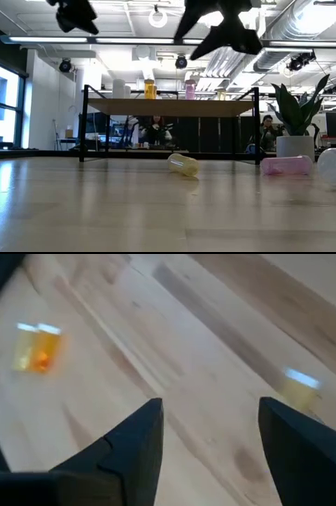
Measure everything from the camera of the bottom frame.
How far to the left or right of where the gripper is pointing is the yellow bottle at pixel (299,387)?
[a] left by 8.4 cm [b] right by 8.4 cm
b
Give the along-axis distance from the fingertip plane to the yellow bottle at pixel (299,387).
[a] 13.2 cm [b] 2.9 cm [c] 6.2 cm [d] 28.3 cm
a
